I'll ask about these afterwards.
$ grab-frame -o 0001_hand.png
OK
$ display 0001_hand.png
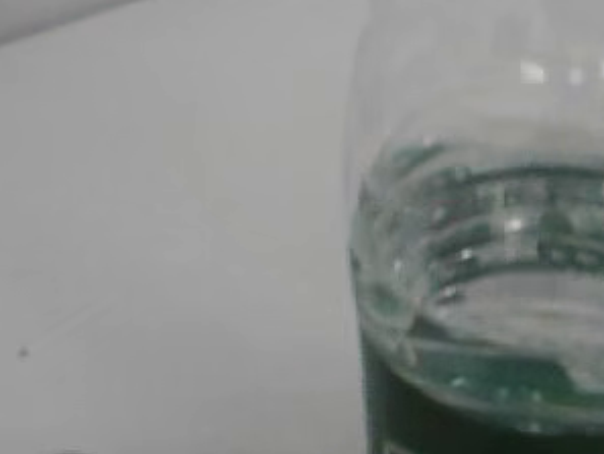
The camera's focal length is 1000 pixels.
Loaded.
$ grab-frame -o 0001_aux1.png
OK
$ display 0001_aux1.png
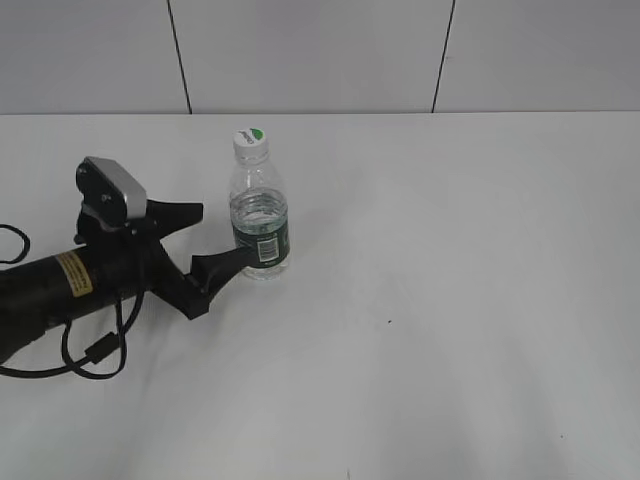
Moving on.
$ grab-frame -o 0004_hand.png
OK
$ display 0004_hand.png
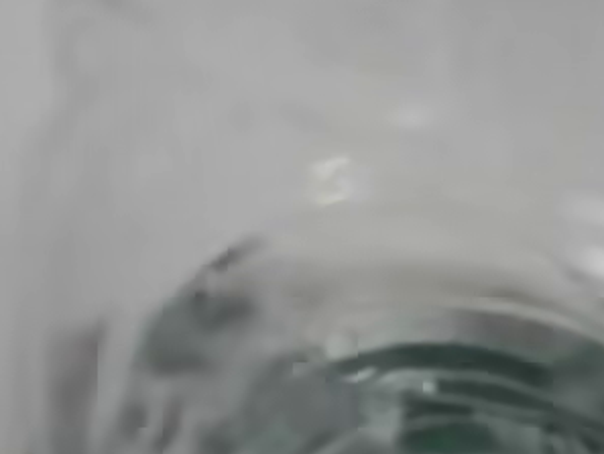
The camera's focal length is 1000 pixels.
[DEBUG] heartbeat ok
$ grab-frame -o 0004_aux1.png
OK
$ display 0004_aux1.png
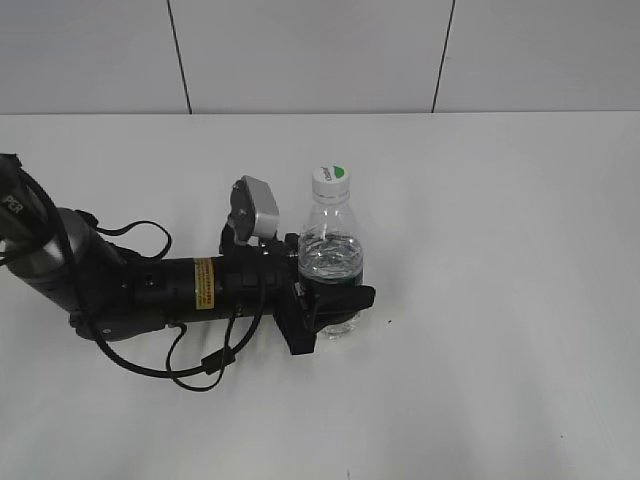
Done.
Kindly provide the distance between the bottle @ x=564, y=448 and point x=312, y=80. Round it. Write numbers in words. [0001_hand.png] eleven inches
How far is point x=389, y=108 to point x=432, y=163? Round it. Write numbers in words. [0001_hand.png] two inches
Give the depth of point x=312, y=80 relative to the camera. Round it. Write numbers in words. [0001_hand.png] fifteen inches
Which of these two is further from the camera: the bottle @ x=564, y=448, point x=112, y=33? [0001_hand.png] point x=112, y=33
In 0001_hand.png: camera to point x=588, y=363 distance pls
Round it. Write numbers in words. five inches
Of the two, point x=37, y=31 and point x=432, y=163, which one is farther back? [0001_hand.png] point x=37, y=31
